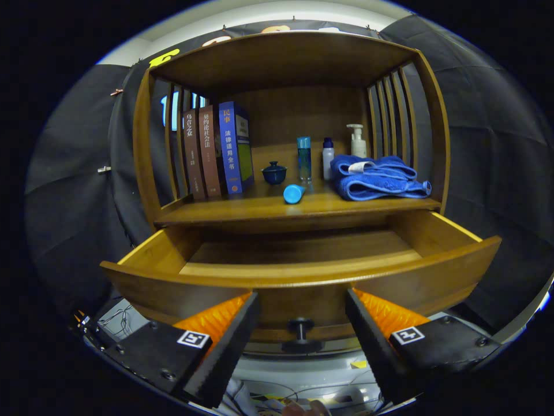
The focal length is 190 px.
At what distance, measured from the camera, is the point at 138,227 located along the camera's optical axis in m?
1.057

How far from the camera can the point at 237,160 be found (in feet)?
1.463

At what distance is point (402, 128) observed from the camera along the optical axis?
0.327 meters

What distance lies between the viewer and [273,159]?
0.635 m

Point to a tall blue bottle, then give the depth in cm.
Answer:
[304,158], 51.3 cm

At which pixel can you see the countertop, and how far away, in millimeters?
[250,209], 317 millimeters

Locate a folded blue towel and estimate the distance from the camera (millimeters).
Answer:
[377, 178], 283 millimeters

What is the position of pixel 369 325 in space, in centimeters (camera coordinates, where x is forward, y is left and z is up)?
(7.5, -4.9, -7.4)

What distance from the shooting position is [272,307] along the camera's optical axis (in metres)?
0.135

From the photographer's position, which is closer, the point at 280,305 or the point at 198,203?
the point at 280,305

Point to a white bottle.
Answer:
(328, 157)

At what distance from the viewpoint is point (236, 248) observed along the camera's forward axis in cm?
39.2

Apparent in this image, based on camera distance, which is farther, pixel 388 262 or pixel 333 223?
pixel 333 223

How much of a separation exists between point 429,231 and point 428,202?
59 millimetres

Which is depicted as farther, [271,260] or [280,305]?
[271,260]

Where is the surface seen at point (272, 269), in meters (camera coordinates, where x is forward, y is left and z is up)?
(0.307, 0.010, -0.120)

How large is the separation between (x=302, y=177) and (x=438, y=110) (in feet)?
1.355

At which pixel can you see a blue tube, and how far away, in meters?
(294, 193), 0.323 meters

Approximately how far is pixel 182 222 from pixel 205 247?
0.454 ft

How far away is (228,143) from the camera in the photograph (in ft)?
1.414

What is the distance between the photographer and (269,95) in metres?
0.542

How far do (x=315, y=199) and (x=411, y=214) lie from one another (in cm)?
19.4

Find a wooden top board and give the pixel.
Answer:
(284, 58)
